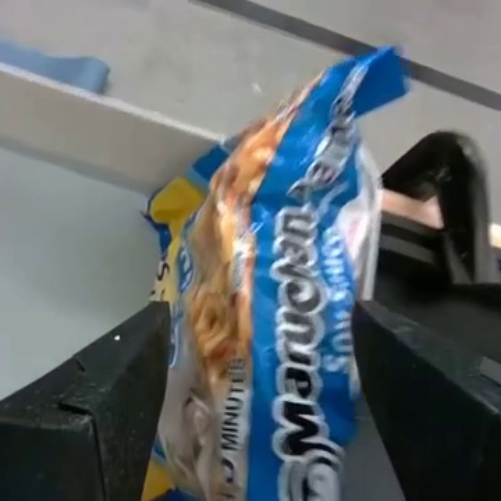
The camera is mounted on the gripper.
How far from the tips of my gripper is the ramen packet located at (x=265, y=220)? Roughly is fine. about 26 mm
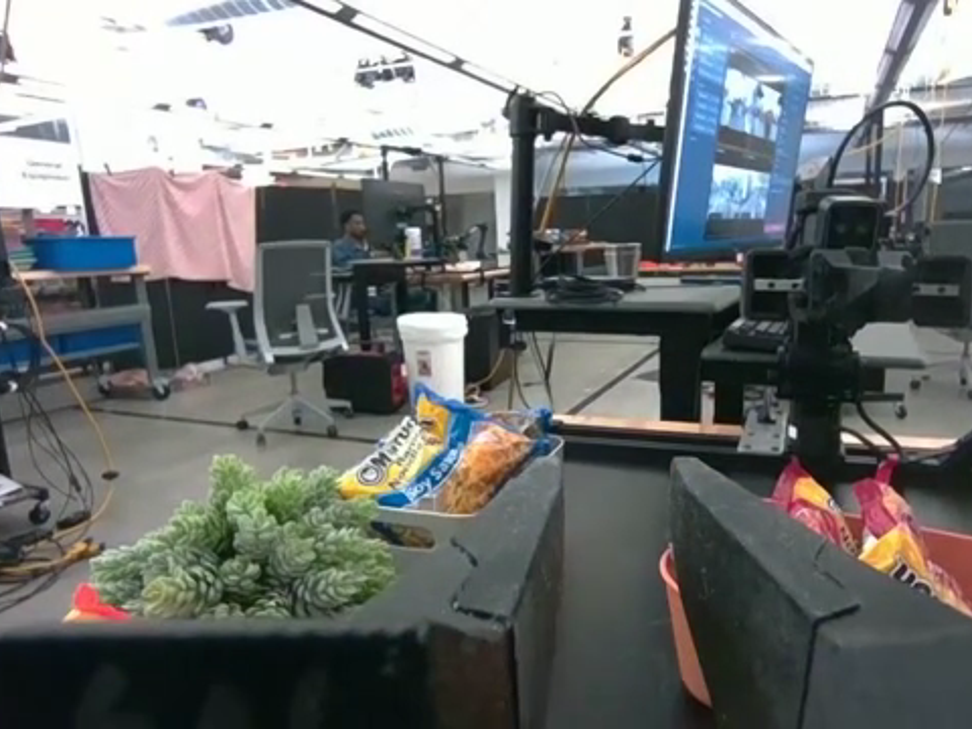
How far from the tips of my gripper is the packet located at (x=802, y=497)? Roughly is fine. about 316 mm
